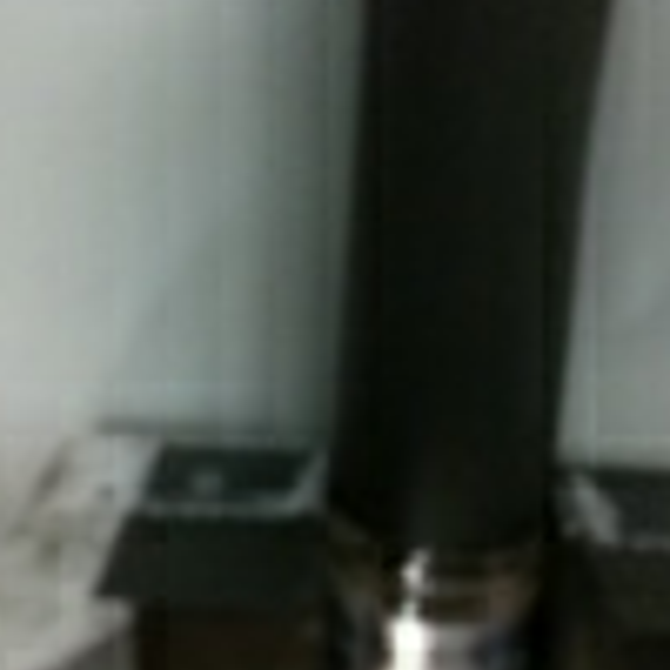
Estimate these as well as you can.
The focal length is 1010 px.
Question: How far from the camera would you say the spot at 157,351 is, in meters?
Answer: Estimated at 0.060 meters.

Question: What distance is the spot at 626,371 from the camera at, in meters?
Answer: 0.060 meters from the camera.

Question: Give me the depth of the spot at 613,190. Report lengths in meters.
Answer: 0.057 meters.

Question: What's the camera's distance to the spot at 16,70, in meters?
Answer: That's 0.056 meters.

